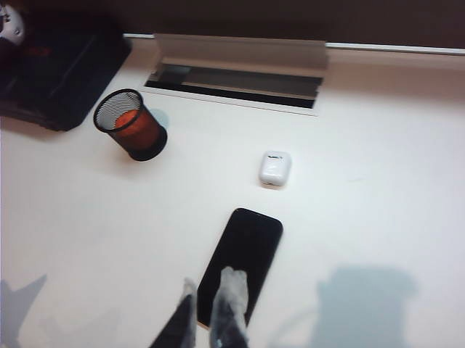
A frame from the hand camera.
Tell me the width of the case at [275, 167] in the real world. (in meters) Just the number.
0.044
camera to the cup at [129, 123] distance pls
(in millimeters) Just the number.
534
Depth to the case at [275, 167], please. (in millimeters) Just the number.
503
